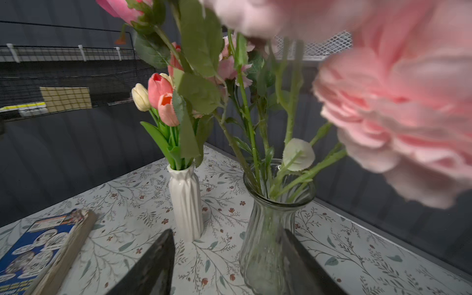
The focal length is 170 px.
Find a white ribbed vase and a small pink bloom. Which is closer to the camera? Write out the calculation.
White ribbed vase: at (184, 187), depth ≈ 31.3 cm
Small pink bloom: at (159, 86), depth ≈ 21.3 cm
Depths: 21.3 < 31.3
Closer: small pink bloom
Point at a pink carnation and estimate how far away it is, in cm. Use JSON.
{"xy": [394, 88], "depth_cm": 5.0}
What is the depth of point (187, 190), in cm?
31.5
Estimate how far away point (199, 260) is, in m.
0.345
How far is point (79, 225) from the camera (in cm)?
37.9
